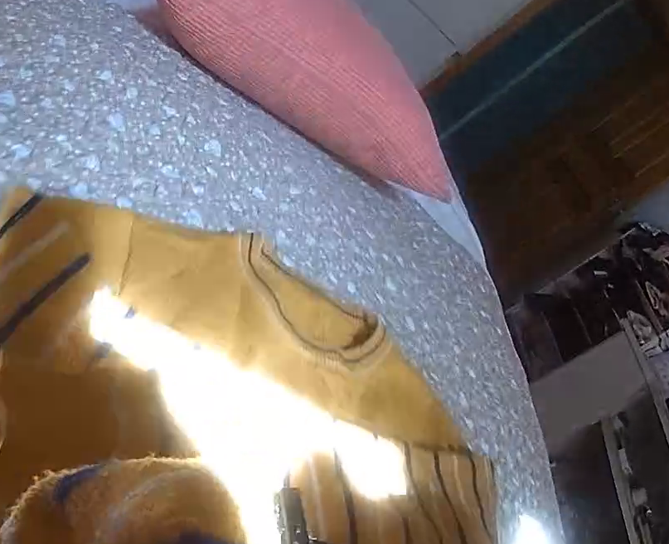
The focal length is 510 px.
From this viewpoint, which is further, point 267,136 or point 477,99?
point 477,99

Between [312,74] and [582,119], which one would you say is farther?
[582,119]

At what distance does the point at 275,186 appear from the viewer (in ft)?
1.56

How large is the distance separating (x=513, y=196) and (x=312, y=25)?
2801mm

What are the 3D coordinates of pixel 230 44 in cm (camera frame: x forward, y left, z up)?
(48.0, 9.5, 23.7)

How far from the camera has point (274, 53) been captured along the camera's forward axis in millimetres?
493

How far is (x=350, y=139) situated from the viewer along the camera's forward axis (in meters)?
0.58

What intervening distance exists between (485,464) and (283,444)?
0.22 metres

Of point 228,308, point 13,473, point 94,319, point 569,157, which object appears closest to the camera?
point 13,473

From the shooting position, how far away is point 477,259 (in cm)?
91.4

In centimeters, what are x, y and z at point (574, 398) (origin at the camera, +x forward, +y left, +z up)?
(177.2, -94.3, -43.7)

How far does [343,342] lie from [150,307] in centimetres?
17.7

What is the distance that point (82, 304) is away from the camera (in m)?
0.22

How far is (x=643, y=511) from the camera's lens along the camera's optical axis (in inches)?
55.01

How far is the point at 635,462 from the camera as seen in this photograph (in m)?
1.53

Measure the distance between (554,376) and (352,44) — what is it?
5.688ft

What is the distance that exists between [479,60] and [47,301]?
10.467 feet

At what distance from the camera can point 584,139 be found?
9.375 ft

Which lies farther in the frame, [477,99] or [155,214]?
[477,99]

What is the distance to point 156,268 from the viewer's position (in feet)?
0.96

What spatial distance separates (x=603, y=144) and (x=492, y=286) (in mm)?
2434

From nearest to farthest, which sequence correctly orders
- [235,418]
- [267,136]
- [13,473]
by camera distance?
[13,473] → [235,418] → [267,136]

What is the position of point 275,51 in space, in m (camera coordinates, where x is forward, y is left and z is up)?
(0.492, 0.052, 0.230)
